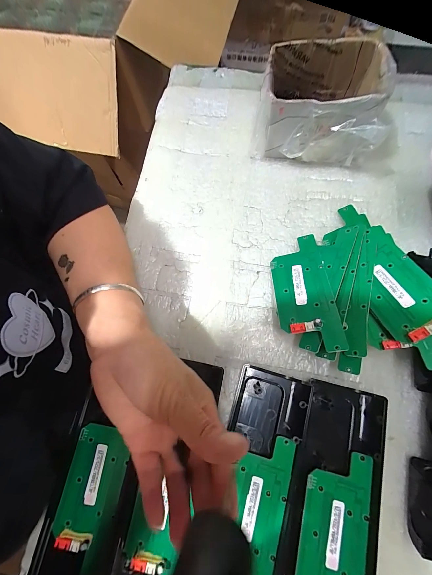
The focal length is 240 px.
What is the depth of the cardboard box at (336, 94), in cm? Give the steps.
Edge pixels: (260, 96), (391, 96)
Physical size ≈ 15.9 cm
Size in the image = 391 − 260 = 131 px
Depth = focal length × physical size / size in the image = 240 × 15.9 / 131 = 29.1 cm
